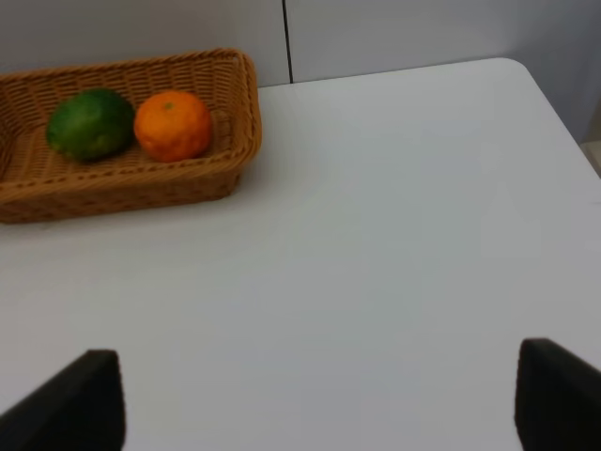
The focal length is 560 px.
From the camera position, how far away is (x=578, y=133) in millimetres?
793

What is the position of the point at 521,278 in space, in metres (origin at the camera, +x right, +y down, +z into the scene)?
(0.178, 0.040, 0.456)

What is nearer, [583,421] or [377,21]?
[583,421]

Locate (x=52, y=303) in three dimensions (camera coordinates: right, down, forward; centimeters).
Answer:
(-20.9, 6.3, 48.3)

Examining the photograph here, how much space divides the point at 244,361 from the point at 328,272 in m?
0.105

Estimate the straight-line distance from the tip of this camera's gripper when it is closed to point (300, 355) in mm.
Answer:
313

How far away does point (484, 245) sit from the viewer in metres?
0.484

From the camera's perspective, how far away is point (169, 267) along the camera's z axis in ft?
1.642

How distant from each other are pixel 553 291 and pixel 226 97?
0.396 meters

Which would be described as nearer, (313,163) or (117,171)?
(117,171)

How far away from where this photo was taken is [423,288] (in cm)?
45.8

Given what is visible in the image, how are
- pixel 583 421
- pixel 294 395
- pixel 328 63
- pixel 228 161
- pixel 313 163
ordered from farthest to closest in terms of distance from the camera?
pixel 328 63 > pixel 313 163 > pixel 228 161 > pixel 294 395 > pixel 583 421

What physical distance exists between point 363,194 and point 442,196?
7.3 centimetres

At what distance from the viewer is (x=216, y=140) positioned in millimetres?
608

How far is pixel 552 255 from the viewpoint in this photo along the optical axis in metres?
0.469

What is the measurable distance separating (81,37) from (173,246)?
281 millimetres

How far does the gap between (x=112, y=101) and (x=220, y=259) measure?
21.1cm

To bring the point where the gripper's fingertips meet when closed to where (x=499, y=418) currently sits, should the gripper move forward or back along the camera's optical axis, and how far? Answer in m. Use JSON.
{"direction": "forward", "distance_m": 0.259}

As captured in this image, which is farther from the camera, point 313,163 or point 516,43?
point 516,43

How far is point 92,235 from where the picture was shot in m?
0.537

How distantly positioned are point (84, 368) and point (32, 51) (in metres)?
0.629

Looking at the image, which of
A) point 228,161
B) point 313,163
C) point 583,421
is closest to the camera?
point 583,421

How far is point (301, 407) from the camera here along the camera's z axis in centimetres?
39.7

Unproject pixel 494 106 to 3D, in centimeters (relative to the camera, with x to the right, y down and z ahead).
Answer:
(21.3, -13.3, 62.2)

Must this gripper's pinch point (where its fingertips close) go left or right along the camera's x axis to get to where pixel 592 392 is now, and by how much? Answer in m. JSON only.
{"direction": "right", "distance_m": 0.043}

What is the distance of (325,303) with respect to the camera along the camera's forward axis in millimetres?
457

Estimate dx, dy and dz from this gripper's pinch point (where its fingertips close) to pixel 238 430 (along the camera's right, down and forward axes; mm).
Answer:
(-46, 107, 270)
